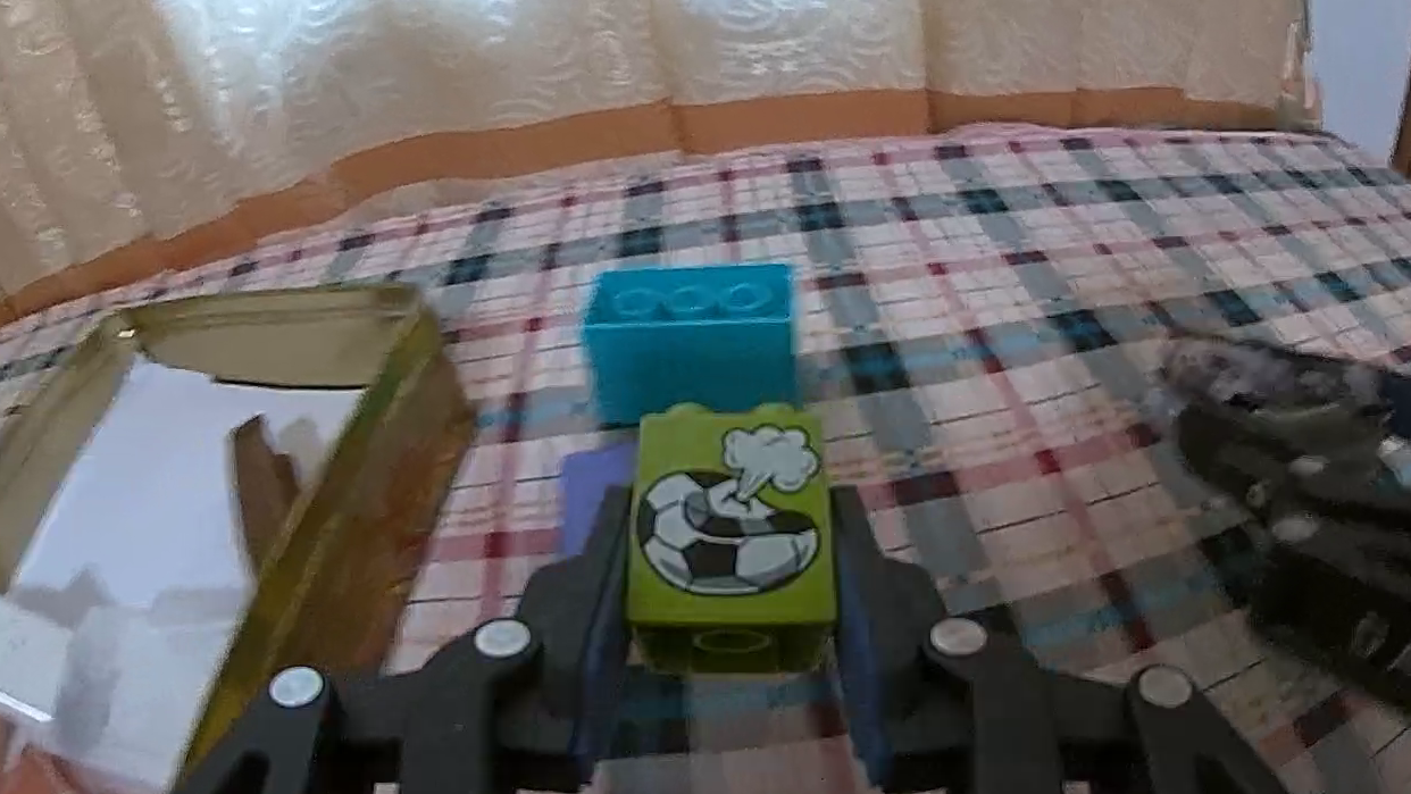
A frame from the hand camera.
Which way must the green block at (733, 583) move to reach the gold metal tray at (335, 583), left or right?
A. right
B. left
Answer: B
Is the green block at (733, 583) too wide to fit between the fingers when they open to 0.04m?
A. No
B. Yes
Answer: A
